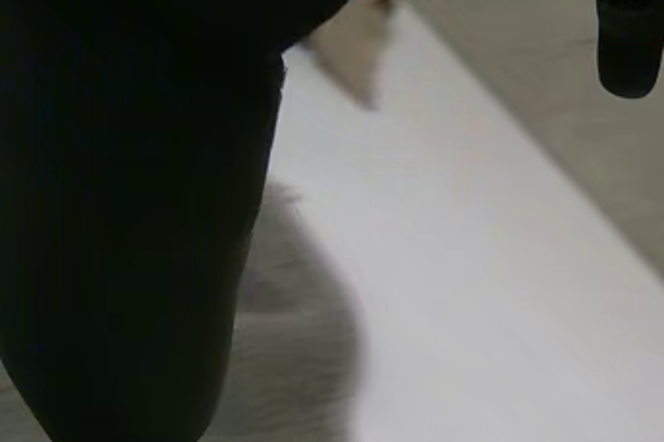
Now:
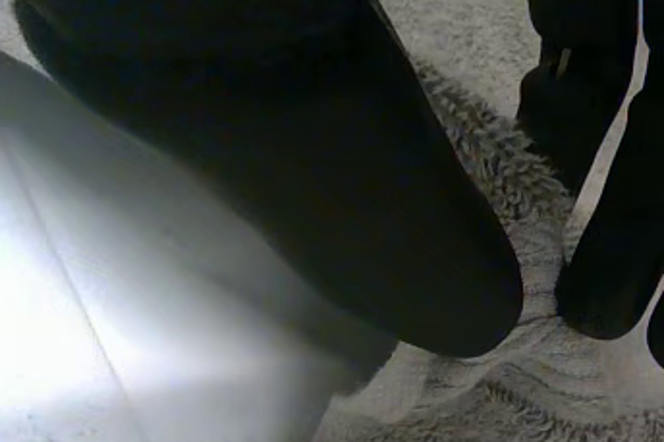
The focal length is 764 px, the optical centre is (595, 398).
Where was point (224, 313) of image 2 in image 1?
out of view
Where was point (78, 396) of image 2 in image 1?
out of view
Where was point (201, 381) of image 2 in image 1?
out of view
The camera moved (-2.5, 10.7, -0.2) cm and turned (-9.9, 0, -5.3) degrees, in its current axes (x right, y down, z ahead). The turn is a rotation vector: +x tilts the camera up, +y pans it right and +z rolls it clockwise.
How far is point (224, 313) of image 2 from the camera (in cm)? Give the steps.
In image 1: out of view, so can't triangulate
Depth ≈ 16.2 cm
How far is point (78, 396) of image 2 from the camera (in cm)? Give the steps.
In image 1: out of view, so can't triangulate
Depth ≈ 13.4 cm
